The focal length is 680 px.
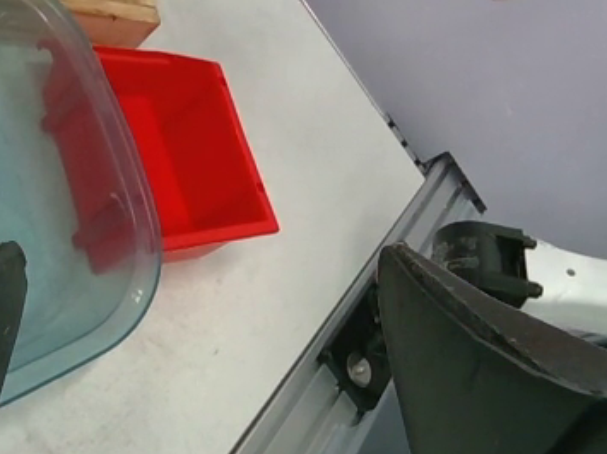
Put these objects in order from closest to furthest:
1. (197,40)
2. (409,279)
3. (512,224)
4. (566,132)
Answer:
1. (409,279)
2. (197,40)
3. (566,132)
4. (512,224)

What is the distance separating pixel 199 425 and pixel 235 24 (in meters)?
0.403

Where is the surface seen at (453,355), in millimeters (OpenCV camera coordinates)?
(22, 19, 107)

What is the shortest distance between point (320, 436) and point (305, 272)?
14.0 cm

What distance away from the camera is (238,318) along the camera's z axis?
53.4cm

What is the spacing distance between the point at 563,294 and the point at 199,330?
280 millimetres

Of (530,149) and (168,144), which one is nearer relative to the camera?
(168,144)

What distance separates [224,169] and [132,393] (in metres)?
0.175

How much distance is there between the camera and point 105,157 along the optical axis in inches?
15.89

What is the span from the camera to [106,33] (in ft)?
1.633

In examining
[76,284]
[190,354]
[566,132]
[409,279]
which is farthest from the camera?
[566,132]

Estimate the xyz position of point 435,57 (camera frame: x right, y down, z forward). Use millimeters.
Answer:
(158, -207, 828)

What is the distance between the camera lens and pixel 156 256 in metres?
0.387

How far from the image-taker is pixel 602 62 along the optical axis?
75.4 centimetres

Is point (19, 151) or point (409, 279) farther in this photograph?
point (19, 151)

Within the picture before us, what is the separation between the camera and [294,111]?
2.281 ft

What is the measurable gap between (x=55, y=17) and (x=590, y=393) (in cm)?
40.0

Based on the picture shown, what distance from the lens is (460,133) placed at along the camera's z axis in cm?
86.3

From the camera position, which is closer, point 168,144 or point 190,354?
point 190,354

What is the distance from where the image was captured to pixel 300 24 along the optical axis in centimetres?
76.8

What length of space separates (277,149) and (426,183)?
0.833ft

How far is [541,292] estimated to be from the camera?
541 mm

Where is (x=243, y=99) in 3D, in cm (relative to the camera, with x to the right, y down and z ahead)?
(-5.8, -12.3, 64.3)
